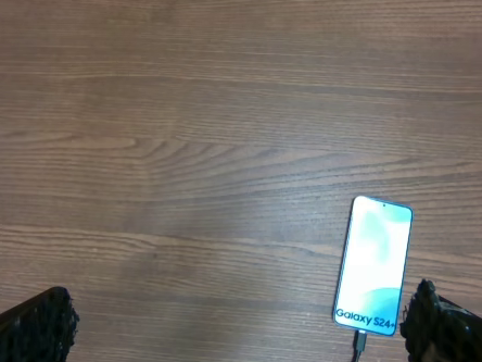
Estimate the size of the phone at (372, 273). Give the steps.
Real size ≈ 15.8 cm
Endpoints: (363, 330), (385, 201)
Size in pixels = √((385 − 363)² + (330 − 201)²) = 131 px
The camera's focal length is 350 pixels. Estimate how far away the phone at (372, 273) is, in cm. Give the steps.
Distance = focal length × real size ÷ size in pixels = 350 × 15.8 ÷ 131 = 42.2 cm
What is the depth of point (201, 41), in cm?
49.2
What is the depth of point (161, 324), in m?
0.42
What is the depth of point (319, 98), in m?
0.48
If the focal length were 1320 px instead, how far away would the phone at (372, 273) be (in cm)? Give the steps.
Distance = focal length × real size ÷ size in pixels = 1320 × 15.8 ÷ 131 = 159.2 cm
